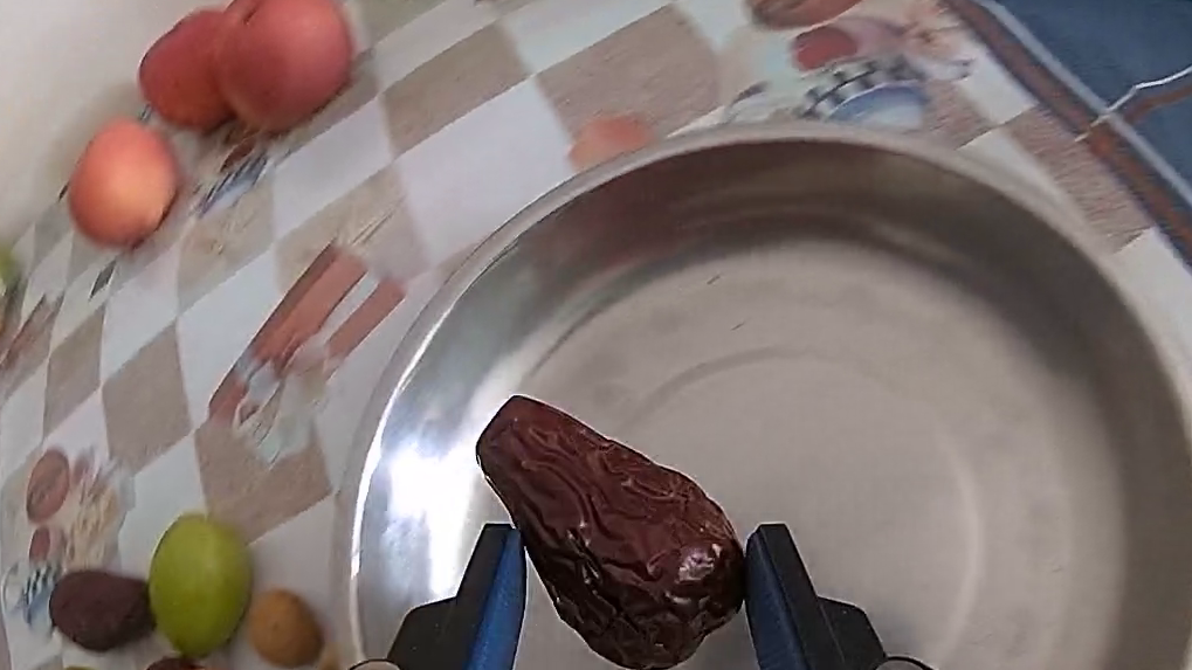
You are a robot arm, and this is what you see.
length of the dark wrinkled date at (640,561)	5.4cm
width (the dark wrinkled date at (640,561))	2.9cm
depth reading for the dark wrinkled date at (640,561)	11.2cm
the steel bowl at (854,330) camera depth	20.0cm
